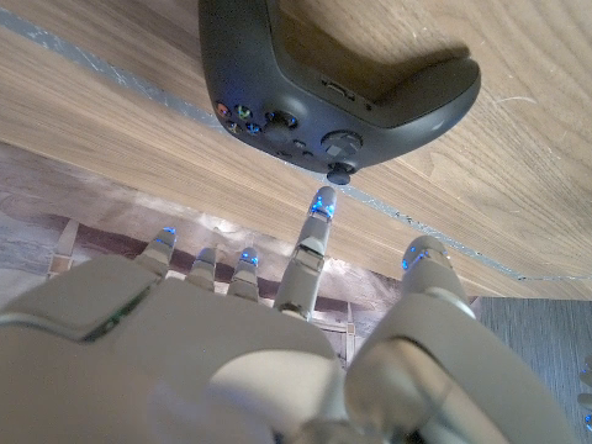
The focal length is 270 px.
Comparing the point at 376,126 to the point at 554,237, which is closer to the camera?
the point at 376,126

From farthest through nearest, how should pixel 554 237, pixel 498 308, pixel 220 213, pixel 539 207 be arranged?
1. pixel 498 308
2. pixel 220 213
3. pixel 554 237
4. pixel 539 207

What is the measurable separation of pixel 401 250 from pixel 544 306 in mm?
1680

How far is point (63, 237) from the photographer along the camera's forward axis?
344 millimetres

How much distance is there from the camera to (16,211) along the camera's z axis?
1.098 feet

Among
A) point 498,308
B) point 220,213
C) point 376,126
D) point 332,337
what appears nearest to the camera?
point 376,126

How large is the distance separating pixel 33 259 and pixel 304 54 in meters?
0.414

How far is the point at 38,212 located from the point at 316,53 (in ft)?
1.344

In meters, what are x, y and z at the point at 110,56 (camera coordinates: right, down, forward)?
(-0.136, -0.112, 0.191)

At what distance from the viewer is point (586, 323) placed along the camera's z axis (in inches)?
58.82

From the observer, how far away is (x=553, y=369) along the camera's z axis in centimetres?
151.9

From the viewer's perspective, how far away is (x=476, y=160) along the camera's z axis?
0.251 meters

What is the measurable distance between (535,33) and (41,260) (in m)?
0.512

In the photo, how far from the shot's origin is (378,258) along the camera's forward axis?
0.605 meters

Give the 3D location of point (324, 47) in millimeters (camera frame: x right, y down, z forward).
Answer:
(16, -95, 168)

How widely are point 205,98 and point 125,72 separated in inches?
2.44

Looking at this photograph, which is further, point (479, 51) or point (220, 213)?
point (220, 213)

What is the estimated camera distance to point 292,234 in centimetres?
53.4

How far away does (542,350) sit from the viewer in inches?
62.23

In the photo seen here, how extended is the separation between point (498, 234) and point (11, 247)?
0.650 meters

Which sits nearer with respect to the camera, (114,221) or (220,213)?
(114,221)

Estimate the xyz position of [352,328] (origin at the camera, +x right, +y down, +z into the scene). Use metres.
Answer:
(0.133, 0.239, 0.672)

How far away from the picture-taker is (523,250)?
436mm
